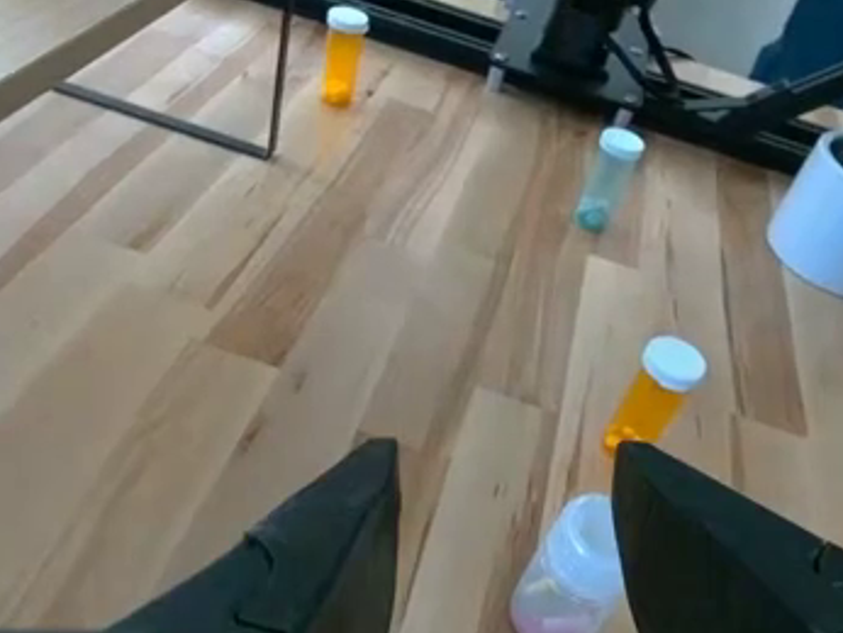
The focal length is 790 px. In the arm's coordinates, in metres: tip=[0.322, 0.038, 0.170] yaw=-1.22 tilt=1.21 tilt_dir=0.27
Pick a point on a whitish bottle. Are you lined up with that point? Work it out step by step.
Whitish bottle: at (566, 585)
Going straight down, the gripper lands: below the picture
Offset right in the picture ~ 0.059 m
Offset up in the picture ~ 0.075 m
Picture right, in the arm's axes = (cos(yaw), sin(yaw)) = (cos(-1.22), sin(-1.22)) = (0.344, -0.939)
Picture up, in the arm's axes = (-sin(yaw), cos(yaw)) = (0.939, 0.344)
Move = offset right * picture right + offset up * picture up = 0.059 * (0.344, -0.939) + 0.075 * (0.939, 0.344) = (0.091, -0.030) m
Goal = tip + move = (0.322, 0.038) + (0.091, -0.030) = (0.413, 0.008) m
Length of the move = sqrt(0.091**2 + (-0.030)**2) = 0.096 m
Lined up (within 0.02 m)? 0.096 >= 0.02, so no
